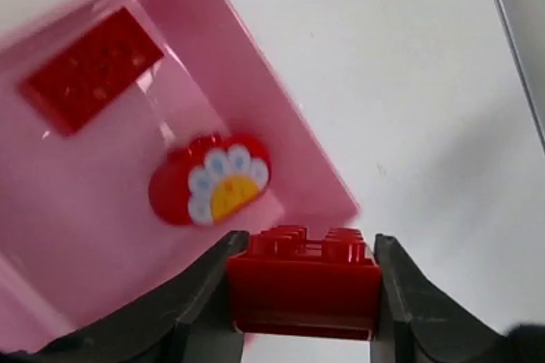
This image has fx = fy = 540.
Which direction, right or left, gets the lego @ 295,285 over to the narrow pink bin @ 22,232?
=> Left.
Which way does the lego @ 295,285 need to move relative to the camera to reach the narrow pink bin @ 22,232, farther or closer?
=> Farther.
